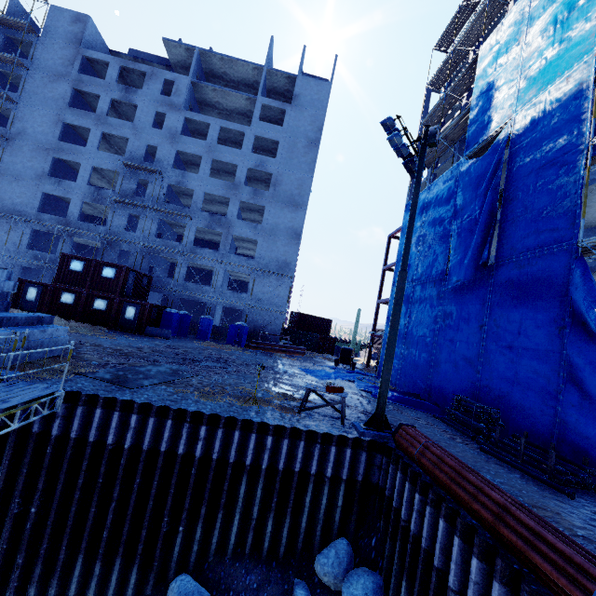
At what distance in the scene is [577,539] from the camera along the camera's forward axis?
5.78 m

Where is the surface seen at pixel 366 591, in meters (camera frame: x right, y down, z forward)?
(1.74, 7.46, 7.56)

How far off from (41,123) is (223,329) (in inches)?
1153

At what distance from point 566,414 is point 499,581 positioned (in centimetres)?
779

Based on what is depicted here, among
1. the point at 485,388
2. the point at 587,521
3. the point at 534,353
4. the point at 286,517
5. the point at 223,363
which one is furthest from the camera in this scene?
the point at 223,363

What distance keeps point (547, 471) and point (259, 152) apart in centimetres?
4022

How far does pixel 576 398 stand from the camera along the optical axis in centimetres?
982

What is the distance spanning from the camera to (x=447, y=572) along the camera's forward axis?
6035 millimetres

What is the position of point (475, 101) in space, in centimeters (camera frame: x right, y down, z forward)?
(1161, -1283, 1950)

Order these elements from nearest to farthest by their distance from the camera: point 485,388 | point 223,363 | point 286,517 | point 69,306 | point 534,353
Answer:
point 286,517, point 534,353, point 485,388, point 223,363, point 69,306

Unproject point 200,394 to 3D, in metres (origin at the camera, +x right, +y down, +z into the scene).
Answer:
(-3.44, 3.41, 10.53)

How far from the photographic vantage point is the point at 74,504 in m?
8.30

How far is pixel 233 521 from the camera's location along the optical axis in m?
8.77

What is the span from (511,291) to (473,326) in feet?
8.77

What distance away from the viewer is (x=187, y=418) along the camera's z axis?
347 inches

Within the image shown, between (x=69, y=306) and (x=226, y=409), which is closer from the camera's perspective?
(x=226, y=409)

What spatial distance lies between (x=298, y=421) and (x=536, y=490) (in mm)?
6808

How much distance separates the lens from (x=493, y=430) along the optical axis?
11719mm

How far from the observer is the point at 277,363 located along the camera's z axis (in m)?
22.9

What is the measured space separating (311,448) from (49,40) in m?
48.7

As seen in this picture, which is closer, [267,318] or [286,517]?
[286,517]

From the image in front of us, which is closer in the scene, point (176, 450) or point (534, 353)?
point (176, 450)

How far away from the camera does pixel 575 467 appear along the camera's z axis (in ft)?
30.0
